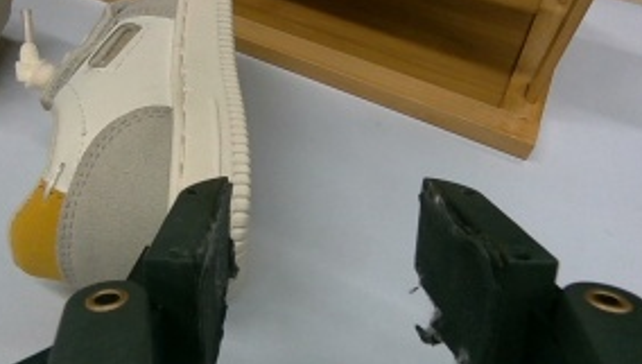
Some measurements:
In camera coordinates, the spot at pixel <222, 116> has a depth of 14.0 centimetres.
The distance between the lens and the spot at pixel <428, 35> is 30.7 centimetres.
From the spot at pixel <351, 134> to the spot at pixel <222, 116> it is 10.9 centimetres.
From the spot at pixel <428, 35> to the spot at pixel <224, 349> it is 23.0 centimetres.
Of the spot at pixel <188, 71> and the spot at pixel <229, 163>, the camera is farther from the spot at pixel <188, 71>.
